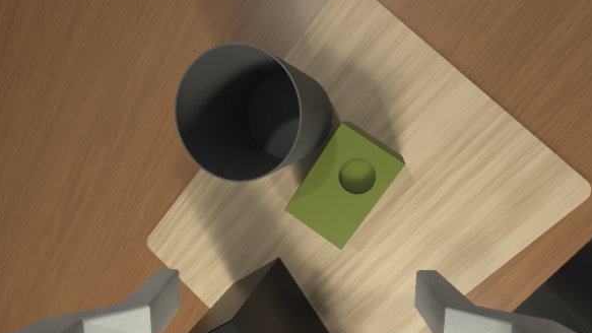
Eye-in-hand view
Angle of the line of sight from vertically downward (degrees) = 17 deg
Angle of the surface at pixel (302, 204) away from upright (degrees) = 90 deg
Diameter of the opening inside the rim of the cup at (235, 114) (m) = 0.08 m
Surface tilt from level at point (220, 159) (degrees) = 90 deg
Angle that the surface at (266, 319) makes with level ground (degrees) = 90 deg
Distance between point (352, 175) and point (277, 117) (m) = 0.09 m
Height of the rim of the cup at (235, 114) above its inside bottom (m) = 0.11 m
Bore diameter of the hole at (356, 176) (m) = 0.03 m
